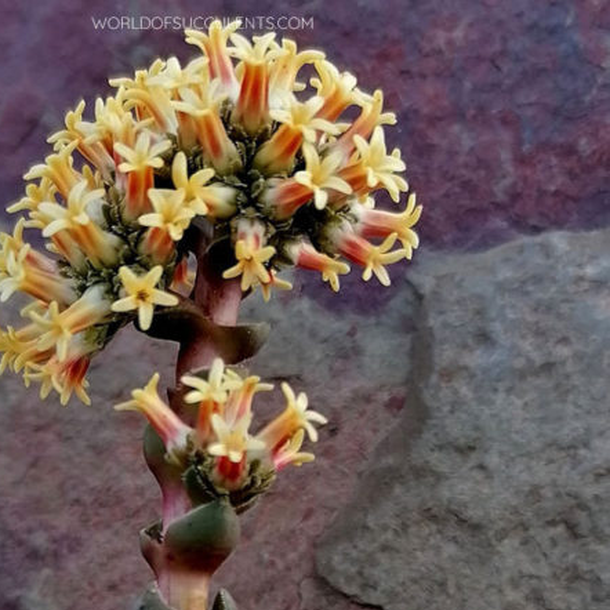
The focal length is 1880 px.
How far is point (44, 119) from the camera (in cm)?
27.7
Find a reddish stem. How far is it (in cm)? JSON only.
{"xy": [187, 581], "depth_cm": 20.9}
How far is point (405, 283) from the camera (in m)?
0.272
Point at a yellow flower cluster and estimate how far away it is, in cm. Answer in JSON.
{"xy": [195, 195], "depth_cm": 20.4}
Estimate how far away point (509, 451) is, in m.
0.260
